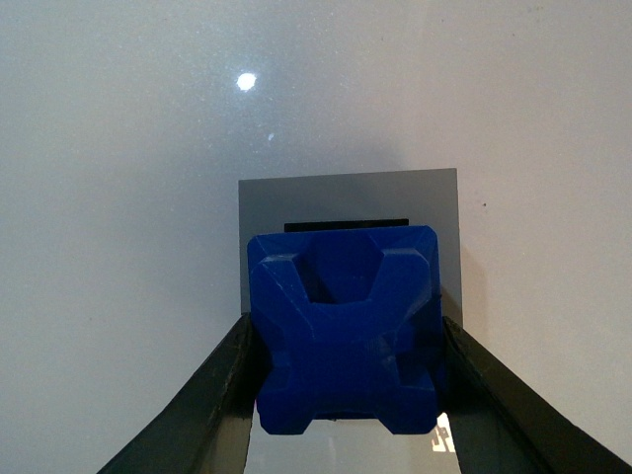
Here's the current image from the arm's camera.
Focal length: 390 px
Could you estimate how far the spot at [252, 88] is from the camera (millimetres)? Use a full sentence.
Relative to the camera, the spot at [252, 88] sits at a depth of 240 millimetres.

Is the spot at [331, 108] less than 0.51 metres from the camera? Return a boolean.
true

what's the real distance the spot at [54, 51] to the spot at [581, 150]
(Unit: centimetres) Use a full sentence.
The segment joining the spot at [54, 51] and the spot at [581, 150] has a length of 33.1 centimetres.

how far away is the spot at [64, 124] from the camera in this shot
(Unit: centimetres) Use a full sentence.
The range from the camera to the spot at [64, 124] is 25.4 centimetres.

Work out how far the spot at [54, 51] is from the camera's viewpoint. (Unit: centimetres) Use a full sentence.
From the viewpoint of this photo, the spot at [54, 51] is 25.8 centimetres away.

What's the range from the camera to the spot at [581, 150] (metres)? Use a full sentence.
The distance between the lens and the spot at [581, 150] is 0.215 metres.

